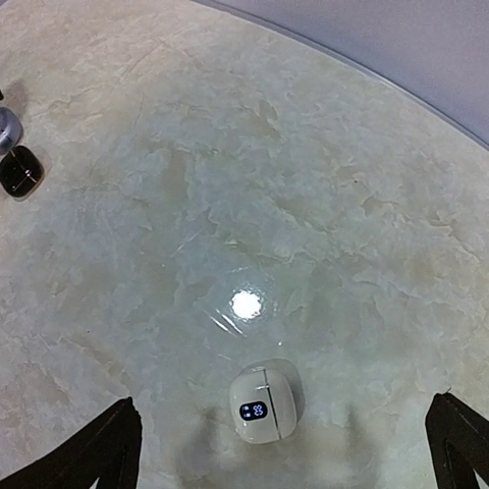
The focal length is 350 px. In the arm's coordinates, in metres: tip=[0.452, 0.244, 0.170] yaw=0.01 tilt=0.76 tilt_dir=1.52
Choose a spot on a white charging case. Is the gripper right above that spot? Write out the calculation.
White charging case: pixel (262, 401)
Where the gripper would land: (271, 385)
Error right in the image ≈ -0.006 m
Error up in the image ≈ -0.011 m
Image right, in the arm's axes = (cos(yaw), sin(yaw)) = (cos(0.01), sin(0.01)) = (1.000, 0.010)
Image up, in the arm's axes = (-sin(yaw), cos(yaw)) = (-0.010, 1.000)
Move = error right × image right + error up × image up = -0.006 × (1.000, 0.010) + (-0.011) × (-0.010, 1.000) = (-0.006, -0.011) m
Target = tip + move = (0.452, 0.244) + (-0.006, -0.011) = (0.446, 0.233) m
Distance to move = √((-0.006)² + (-0.011)²) = 0.013 m
Lined up (within 0.02 m)? 0.013 < 0.02, so yes
